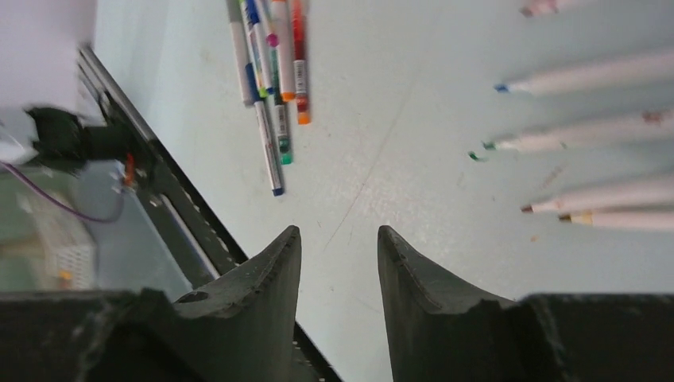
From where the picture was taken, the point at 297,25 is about 31.1 cm away.
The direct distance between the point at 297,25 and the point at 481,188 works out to 21.6 cm.
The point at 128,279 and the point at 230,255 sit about 39.5 cm from each other.
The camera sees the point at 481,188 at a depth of 23.2 cm.
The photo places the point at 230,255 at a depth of 43.5 cm.
